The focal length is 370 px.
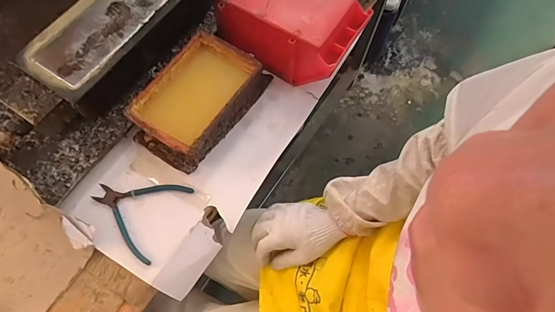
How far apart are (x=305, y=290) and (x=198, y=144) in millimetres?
268

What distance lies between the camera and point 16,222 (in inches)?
22.75

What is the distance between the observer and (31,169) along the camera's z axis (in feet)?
1.955

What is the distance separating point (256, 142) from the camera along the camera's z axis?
2.034 ft

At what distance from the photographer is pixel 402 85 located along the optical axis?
1640 millimetres

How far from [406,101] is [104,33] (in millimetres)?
1321

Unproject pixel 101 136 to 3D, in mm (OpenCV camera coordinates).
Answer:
(-295, -33, 617)

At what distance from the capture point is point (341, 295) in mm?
511

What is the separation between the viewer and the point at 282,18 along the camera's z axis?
0.585 metres

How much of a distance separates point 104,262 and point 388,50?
1552 millimetres

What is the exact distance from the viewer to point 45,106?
562 mm

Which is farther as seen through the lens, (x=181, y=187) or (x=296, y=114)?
(x=296, y=114)

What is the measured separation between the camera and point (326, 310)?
509 millimetres

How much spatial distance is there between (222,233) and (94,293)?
8.16 inches

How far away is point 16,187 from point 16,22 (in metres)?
0.367

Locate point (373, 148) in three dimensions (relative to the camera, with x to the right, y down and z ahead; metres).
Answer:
(0.396, -0.031, 1.510)

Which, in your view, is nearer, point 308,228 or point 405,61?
point 308,228

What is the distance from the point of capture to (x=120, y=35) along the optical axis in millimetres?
604

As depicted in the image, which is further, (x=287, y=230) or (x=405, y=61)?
(x=405, y=61)

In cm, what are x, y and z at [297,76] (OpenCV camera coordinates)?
(3.5, -14.1, 64.9)

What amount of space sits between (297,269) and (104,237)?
0.970ft
